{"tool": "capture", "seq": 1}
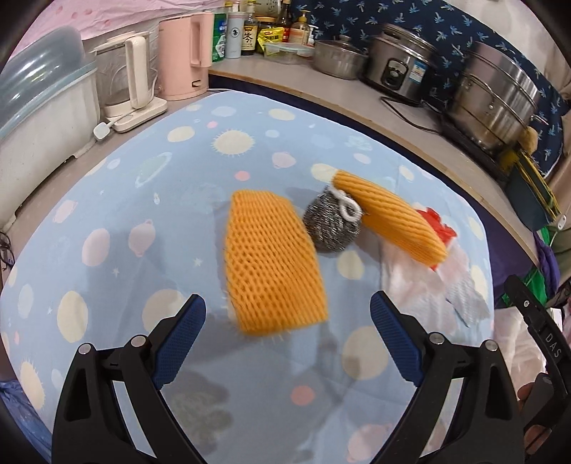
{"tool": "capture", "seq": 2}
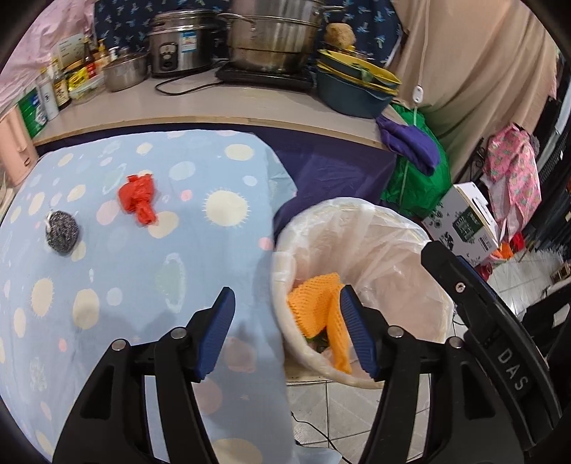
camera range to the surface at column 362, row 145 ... 57 centimetres
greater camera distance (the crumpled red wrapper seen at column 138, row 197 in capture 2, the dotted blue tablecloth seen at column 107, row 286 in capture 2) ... the crumpled red wrapper
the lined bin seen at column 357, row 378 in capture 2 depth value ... 18 centimetres
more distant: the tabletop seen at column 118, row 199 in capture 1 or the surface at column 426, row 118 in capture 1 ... the surface at column 426, row 118 in capture 1
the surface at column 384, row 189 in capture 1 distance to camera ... 19 centimetres
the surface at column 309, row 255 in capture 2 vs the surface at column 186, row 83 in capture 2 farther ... the surface at column 186, row 83 in capture 2
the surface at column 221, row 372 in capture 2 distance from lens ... 19 centimetres
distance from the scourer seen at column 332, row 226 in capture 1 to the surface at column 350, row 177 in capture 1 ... 5 centimetres
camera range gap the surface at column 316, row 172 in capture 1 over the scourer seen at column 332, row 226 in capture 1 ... 10 centimetres
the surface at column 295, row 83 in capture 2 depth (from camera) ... 52 centimetres
